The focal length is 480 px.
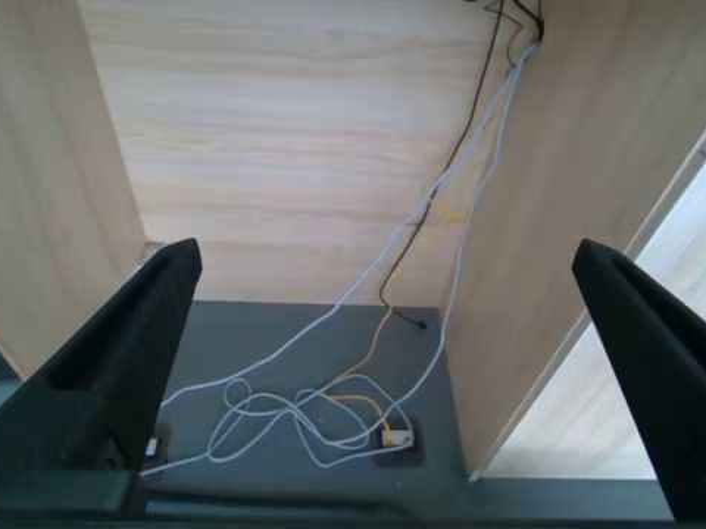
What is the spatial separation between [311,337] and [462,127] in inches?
23.66

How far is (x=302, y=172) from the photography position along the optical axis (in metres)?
1.020

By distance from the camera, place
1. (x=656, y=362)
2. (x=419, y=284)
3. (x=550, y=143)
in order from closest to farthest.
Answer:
(x=656, y=362)
(x=550, y=143)
(x=419, y=284)

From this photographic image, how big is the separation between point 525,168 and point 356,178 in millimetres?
345

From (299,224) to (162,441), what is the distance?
54.6 centimetres

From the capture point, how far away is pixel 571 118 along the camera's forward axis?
694 millimetres

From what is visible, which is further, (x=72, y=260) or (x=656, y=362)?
(x=72, y=260)

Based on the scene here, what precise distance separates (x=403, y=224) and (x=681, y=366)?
40.43 inches

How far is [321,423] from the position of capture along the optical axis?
1.085 meters

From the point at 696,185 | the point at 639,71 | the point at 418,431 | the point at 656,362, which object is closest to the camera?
the point at 656,362

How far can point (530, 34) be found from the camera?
2.689 feet

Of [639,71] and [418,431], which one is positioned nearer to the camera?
[639,71]

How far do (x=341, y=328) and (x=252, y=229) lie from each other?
33.0 centimetres

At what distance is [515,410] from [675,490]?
788 mm

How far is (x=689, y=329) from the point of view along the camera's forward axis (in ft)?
0.327

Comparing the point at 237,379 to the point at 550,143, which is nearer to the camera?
the point at 550,143

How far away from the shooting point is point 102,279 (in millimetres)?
913

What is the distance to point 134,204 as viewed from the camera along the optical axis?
1044 mm

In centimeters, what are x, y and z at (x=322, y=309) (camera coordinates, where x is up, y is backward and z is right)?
(-11.9, -127.1, -7.6)

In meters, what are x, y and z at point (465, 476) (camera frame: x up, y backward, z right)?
(-0.446, -1.031, 0.235)

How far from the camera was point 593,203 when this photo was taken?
0.629 meters

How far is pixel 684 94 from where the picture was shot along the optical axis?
48.7 cm

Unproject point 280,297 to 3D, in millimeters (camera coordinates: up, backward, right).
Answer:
(-89, -1281, -186)
